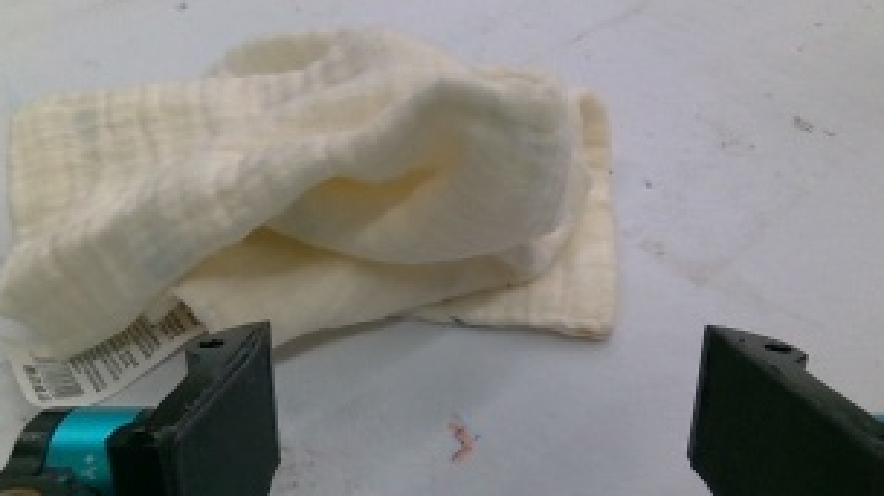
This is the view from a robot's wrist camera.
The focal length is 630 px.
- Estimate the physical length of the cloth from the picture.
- 184 millimeters.
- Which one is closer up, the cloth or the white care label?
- The cloth.
